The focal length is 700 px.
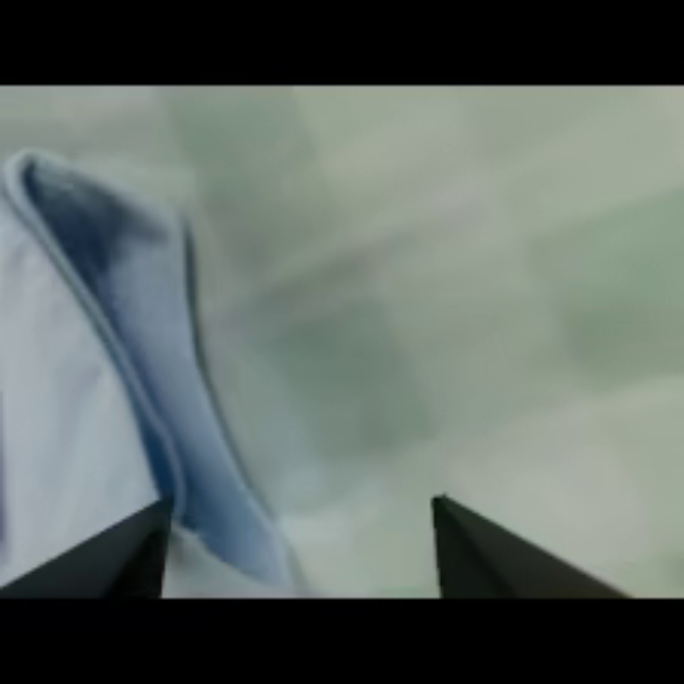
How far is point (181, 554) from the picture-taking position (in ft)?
0.825

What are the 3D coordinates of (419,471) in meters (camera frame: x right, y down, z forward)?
(0.035, 0.026, 0.197)

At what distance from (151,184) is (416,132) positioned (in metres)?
0.088

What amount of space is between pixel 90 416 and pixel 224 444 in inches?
2.18

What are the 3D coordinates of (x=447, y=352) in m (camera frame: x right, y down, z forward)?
(0.040, -0.008, 0.189)

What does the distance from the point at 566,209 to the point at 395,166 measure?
0.151ft

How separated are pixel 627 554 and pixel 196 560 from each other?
0.142 metres

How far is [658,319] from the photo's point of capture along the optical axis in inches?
6.41

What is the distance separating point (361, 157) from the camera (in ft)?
0.631

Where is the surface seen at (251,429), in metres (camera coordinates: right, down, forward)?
(-0.014, 0.015, 0.223)

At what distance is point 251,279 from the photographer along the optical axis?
215 mm

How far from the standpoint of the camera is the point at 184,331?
23.1cm

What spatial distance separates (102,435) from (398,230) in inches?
5.16

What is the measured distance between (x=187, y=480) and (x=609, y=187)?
0.515 ft

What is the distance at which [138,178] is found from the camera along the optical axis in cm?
22.6

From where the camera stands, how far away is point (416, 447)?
197mm

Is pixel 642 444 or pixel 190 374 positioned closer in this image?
pixel 642 444

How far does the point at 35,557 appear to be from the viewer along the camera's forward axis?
28.1 centimetres

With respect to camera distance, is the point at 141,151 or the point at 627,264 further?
the point at 141,151

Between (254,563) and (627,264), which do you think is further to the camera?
(254,563)

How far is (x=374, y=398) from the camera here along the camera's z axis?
0.201 metres
